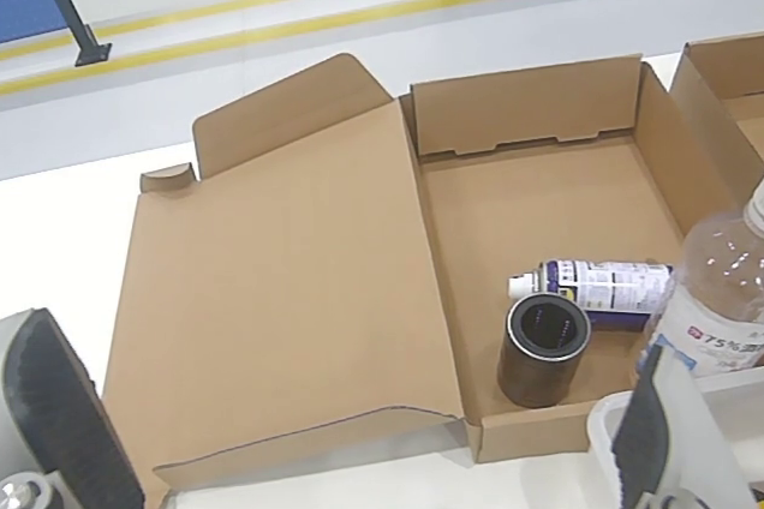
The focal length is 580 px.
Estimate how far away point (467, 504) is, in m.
0.373
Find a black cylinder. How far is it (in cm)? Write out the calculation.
Pixel: (545, 330)
Opposite edges: (503, 338), (577, 363)
Size in pixels = √((577 − 503)² + (363 − 338)²) = 78 px
True size ≈ 4.6 cm
Depth = focal length × true size / size in pixels = 580 × 4.6 / 78 = 34.2 cm
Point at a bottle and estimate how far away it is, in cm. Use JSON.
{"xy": [748, 268], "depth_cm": 27.8}
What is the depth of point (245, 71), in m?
2.118
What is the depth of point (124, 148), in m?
1.942
